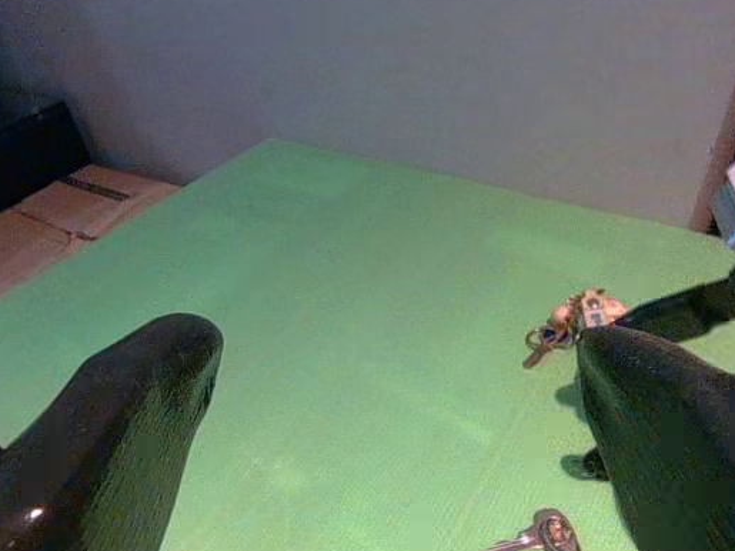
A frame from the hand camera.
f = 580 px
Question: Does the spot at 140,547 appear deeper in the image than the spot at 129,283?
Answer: No

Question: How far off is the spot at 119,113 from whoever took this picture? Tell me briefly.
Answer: Approximately 0.85 m.

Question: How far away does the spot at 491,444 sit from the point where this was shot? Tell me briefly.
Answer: Around 0.35 m.

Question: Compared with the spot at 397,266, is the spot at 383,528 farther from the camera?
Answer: No

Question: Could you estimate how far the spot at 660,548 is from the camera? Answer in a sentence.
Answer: It's 0.08 m away.

